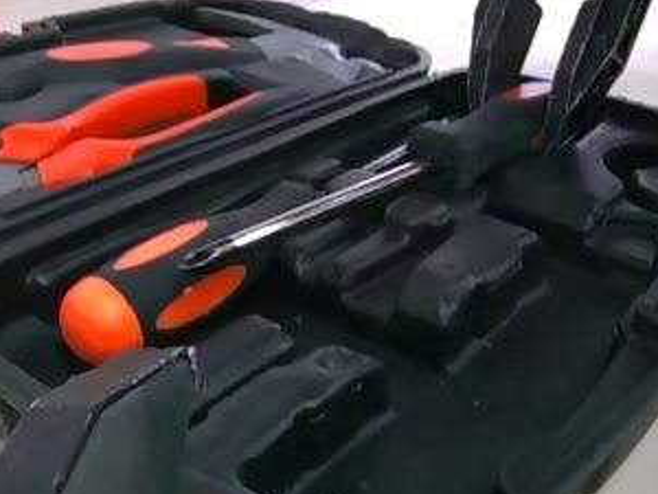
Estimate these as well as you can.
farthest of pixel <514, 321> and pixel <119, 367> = pixel <514, 321>
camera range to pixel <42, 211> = 8.8 inches
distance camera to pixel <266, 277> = 9.1 inches
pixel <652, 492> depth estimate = 6.9 inches
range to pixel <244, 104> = 11.4 inches
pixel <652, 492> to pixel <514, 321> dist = 2.4 inches
